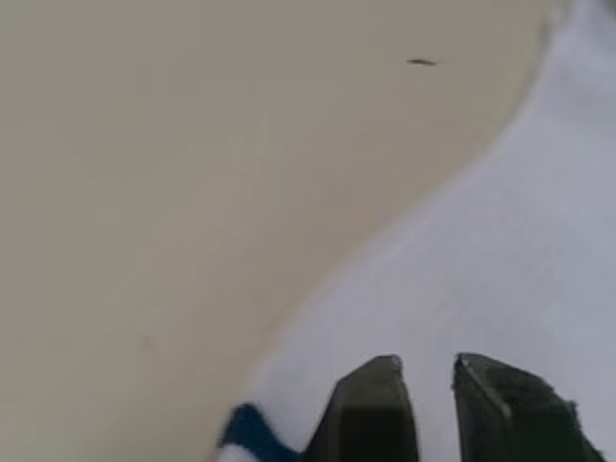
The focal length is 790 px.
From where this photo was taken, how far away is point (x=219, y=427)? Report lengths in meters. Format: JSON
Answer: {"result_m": 0.140}
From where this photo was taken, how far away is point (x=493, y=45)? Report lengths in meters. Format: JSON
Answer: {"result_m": 0.227}
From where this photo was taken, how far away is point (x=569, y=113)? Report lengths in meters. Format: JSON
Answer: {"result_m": 0.206}
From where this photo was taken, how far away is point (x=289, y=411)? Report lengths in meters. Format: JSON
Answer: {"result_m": 0.142}
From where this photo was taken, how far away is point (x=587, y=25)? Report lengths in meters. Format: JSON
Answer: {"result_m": 0.236}
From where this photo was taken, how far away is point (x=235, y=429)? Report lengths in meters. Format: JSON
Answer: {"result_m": 0.140}
